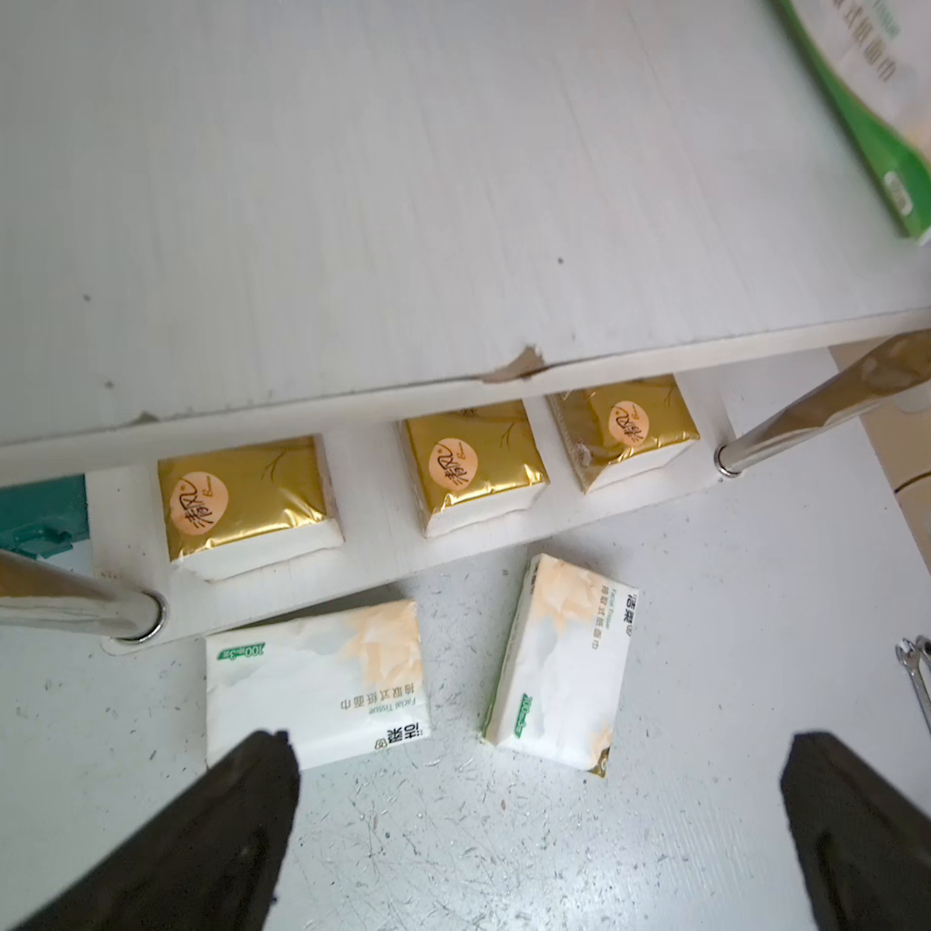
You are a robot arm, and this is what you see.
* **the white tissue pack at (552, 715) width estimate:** 9.2cm
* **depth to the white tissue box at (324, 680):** 33.8cm
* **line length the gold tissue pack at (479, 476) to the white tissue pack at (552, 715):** 17.6cm
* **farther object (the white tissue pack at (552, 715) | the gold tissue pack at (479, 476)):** the white tissue pack
